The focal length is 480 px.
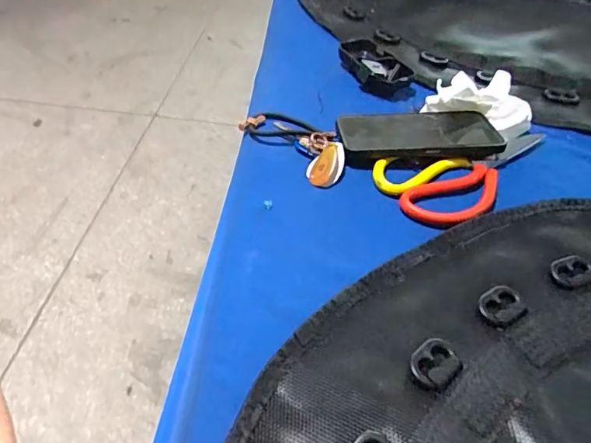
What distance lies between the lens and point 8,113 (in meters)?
1.785

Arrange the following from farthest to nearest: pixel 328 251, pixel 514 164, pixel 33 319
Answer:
1. pixel 33 319
2. pixel 514 164
3. pixel 328 251

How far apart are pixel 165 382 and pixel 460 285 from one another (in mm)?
876

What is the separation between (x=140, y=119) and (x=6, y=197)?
0.533 meters

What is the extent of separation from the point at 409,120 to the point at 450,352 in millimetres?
295

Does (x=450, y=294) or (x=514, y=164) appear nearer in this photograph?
(x=450, y=294)

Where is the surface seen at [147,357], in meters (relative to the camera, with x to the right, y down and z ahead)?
(-0.339, 0.309, 1.120)

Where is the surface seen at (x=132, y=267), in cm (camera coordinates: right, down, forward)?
(-44.8, 12.4, 132.1)

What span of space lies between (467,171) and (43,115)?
1.740 m

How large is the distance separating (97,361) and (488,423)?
1007mm

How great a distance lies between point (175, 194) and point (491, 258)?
4.203ft

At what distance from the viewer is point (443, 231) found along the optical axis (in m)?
0.432

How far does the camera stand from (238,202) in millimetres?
450

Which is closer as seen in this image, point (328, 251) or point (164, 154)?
point (328, 251)

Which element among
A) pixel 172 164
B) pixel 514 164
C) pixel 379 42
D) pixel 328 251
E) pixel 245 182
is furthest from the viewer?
pixel 172 164

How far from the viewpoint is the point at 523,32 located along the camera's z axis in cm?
77.8

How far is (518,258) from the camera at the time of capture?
1.365ft

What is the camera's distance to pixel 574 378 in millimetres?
341

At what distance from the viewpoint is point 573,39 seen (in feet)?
2.572

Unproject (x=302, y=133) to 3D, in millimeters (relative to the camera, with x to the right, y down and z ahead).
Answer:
(7, -94, 511)

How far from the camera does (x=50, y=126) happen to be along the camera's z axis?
1749 millimetres

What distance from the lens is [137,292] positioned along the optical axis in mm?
1244

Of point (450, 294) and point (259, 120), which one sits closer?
point (450, 294)
